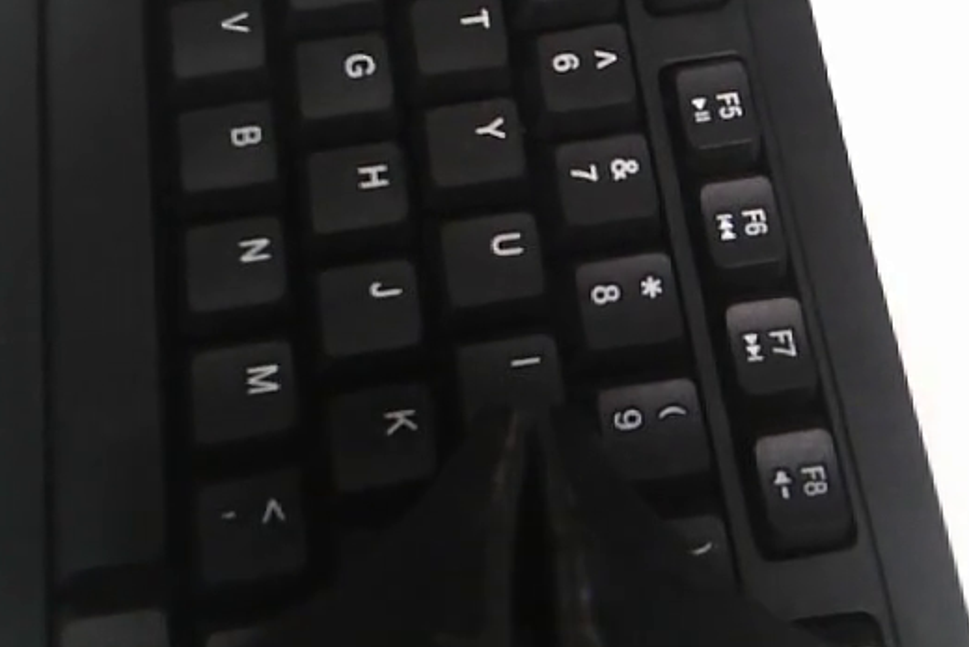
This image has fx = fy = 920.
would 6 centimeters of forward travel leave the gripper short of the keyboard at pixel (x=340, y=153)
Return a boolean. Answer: False
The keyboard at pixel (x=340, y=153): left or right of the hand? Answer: Left
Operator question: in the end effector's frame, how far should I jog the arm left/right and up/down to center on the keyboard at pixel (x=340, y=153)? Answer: Left by 2.9 centimeters and up by 4.0 centimeters
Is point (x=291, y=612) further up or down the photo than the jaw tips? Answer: Down
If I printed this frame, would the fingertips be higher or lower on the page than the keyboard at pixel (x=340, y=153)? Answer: Lower
